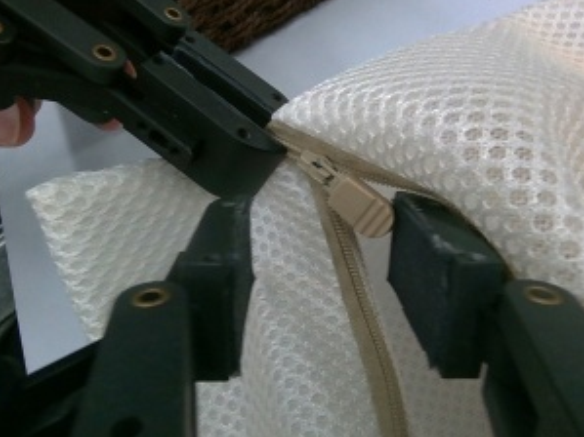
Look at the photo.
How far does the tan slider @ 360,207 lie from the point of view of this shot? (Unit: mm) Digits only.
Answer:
97
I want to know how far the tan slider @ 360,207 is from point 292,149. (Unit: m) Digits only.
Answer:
0.034
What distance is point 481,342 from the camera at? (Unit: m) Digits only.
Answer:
0.069
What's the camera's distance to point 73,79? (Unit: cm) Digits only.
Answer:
10.0
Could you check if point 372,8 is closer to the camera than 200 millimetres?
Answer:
no
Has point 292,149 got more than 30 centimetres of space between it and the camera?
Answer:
no
